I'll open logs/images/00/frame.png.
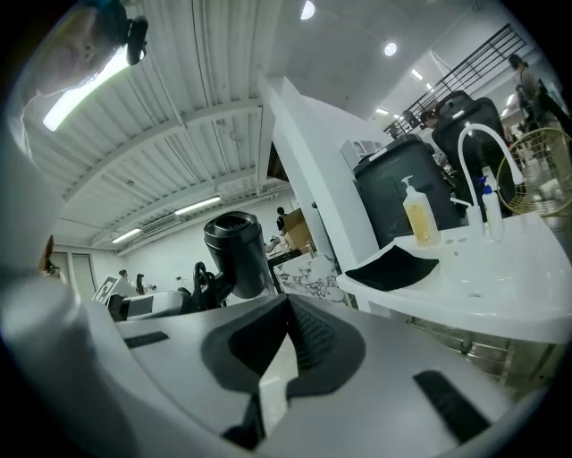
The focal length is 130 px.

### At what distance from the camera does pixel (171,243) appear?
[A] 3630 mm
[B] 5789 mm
A

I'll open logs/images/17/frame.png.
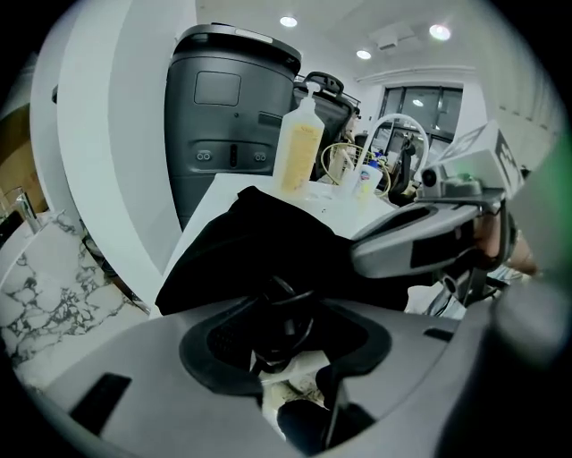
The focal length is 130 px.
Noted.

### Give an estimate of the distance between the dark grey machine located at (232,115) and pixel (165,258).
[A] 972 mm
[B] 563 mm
B

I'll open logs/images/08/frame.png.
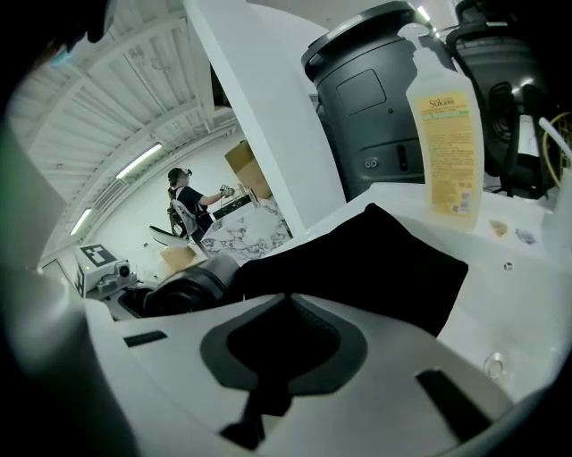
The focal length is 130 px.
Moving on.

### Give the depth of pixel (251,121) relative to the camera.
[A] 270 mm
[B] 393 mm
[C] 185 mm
B

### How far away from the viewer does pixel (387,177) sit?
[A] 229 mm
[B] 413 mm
B

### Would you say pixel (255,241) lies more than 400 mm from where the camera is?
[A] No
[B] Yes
B

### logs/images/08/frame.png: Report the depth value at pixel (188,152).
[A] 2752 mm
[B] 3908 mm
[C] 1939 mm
A

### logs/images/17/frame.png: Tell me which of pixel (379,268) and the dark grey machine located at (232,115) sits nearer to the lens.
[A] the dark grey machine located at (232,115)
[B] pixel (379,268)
B

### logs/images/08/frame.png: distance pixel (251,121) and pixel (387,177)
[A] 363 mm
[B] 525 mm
B

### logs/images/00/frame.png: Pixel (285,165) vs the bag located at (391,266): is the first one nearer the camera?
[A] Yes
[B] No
B

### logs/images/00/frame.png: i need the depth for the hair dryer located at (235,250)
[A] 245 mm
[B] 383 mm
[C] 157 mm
C

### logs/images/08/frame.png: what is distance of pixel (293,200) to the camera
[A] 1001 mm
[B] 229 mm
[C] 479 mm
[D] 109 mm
C

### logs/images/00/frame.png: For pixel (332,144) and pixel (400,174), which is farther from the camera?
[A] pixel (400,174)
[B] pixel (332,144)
B

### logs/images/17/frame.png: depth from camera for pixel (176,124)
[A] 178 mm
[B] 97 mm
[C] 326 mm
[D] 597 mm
C

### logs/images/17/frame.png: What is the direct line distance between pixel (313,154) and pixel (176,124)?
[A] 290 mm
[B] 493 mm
B

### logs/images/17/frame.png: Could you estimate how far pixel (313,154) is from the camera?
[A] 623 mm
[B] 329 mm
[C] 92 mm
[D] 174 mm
B

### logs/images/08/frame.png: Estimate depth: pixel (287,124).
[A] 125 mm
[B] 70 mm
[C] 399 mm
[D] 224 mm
C

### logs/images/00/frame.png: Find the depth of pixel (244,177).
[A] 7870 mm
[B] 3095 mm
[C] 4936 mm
B

